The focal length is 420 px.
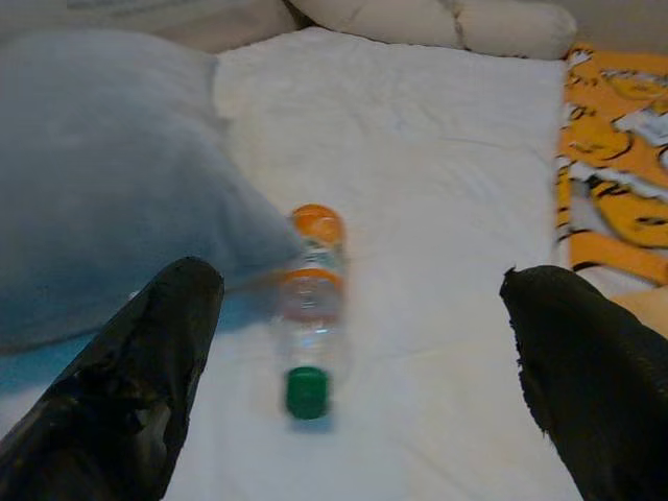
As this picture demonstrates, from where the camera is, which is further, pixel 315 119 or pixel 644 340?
pixel 315 119

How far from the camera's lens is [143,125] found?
0.980ft

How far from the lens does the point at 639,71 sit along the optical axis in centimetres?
86.4

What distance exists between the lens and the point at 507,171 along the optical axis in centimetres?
55.3

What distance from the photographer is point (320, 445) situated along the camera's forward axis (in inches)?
10.89

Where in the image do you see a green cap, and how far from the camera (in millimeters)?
[307, 394], 262 millimeters

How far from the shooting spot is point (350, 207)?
1.595 ft

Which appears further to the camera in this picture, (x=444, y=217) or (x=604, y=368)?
(x=444, y=217)

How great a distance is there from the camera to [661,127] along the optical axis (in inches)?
25.79

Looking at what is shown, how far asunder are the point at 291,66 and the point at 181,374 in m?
0.90

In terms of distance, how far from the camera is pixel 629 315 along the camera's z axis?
74 mm

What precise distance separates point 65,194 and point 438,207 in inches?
14.37

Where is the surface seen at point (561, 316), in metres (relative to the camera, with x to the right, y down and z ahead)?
(0.043, 0.013, 0.079)

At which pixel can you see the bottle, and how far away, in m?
(310, 313), 0.316 m

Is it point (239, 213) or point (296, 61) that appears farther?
point (296, 61)

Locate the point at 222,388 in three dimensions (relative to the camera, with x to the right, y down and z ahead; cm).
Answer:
(-7.8, 10.2, 30.8)

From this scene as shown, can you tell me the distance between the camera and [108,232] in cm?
26.5

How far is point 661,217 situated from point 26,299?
0.57m

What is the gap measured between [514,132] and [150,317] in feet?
2.23
